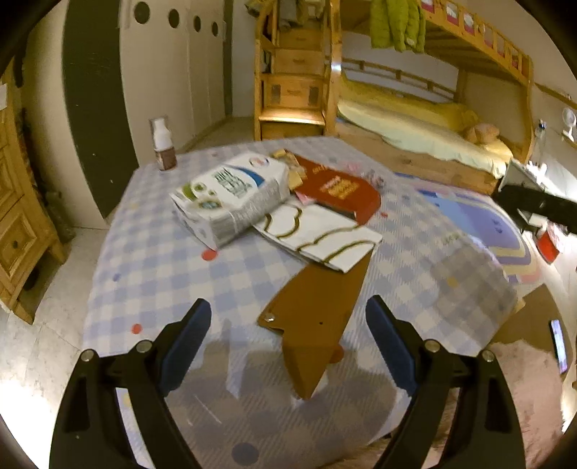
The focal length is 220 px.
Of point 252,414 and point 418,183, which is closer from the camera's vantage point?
point 252,414

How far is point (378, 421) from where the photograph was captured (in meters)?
0.091

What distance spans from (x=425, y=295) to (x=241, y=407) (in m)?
0.163

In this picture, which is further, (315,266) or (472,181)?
(472,181)

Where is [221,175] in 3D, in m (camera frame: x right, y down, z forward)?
(-0.067, -0.070, 0.211)

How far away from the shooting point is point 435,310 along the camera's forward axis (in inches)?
5.79

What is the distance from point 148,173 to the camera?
0.318 meters

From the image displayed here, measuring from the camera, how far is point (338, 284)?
0.148 metres

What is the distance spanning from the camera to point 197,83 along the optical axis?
135.8cm

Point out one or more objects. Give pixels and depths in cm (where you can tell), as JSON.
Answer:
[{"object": "small bottle", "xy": [162, 148], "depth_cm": 28.6}, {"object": "phone", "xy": [557, 346]}, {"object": "checked tablecloth", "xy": [151, 252], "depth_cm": 18.5}, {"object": "bunk bed", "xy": [414, 108], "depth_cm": 171.6}, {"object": "red packet", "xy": [339, 191], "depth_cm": 23.6}]

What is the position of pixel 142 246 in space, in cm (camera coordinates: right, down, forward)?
(-14.7, 0.2, 19.1)

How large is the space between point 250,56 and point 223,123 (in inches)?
35.70

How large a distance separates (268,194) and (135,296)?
149 mm

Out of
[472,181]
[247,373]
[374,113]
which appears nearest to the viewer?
[247,373]

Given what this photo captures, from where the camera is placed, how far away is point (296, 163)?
0.937ft

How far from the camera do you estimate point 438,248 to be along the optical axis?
0.200 metres

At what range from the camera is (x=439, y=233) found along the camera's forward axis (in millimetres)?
220

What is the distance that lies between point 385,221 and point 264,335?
177 millimetres
